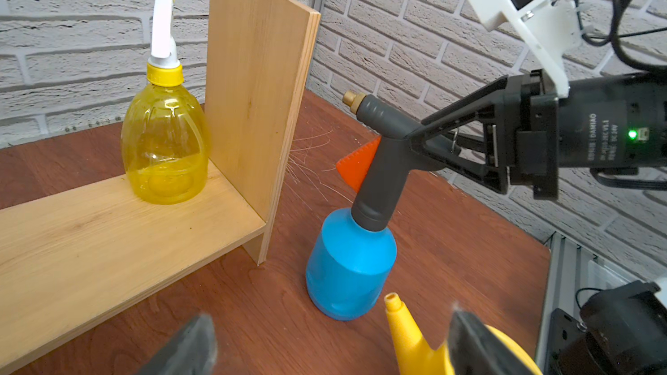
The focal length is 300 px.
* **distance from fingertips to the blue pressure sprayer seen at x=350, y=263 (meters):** 0.224
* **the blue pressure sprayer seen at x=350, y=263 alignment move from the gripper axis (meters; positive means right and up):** 0.017, -0.147
